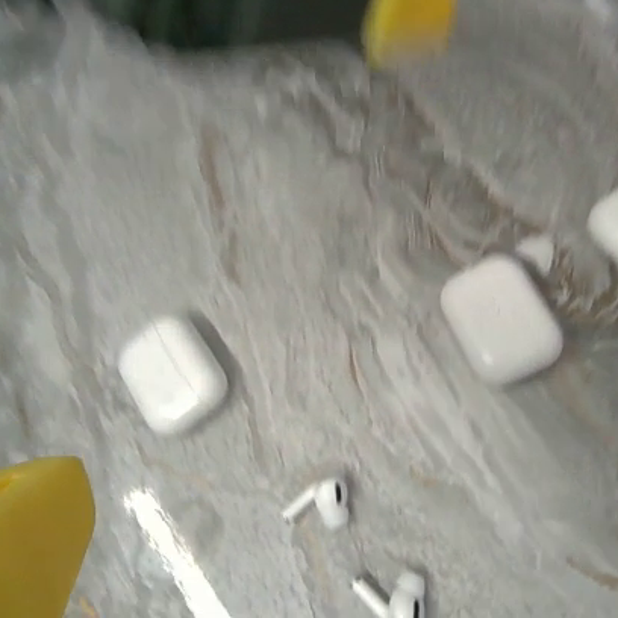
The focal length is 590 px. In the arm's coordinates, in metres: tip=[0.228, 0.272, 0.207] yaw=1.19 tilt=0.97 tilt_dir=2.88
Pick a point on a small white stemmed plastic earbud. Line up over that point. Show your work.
Small white stemmed plastic earbud: at (330, 496)
Spot straight below the gripper: (453, 541)
Gap right in the picture ≈ -0.051 m
Gap up in the picture ≈ 0.018 m
Picture right, in the arm's axes = (cos(yaw), sin(yaw)) = (cos(1.19), sin(1.19)) = (0.372, 0.928)
Picture up, in the arm's axes = (-sin(yaw), cos(yaw)) = (-0.928, 0.372)
Move = gap right · picture right + gap up · picture up = -0.051 · (0.372, 0.928) + 0.018 · (-0.928, 0.372) = (-0.036, -0.041) m
Target = tip + move = (0.228, 0.272) + (-0.036, -0.041) = (0.192, 0.231) m
Distance to move = √((-0.036)² + (-0.041)²) = 0.055 m
Lined up before moving (within 0.02 m)? 0.055 ≥ 0.02, so no
